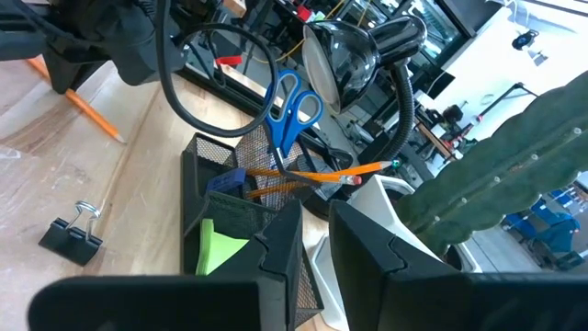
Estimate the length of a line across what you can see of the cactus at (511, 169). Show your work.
True size: about 6.5 cm
Opposite edges: (488, 138), (535, 201)
Size in pixels = sqrt((535 - 488)^2 + (201 - 138)^2) = 79 px
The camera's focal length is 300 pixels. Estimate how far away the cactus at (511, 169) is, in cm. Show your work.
Depth = focal length * true size / size in pixels = 300 * 6.5 / 79 = 24.7 cm
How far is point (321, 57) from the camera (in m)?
0.368
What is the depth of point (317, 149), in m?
0.630
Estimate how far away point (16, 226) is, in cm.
19.7
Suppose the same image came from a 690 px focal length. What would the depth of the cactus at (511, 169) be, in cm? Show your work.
Depth = focal length * true size / size in pixels = 690 * 6.5 / 79 = 56.8 cm
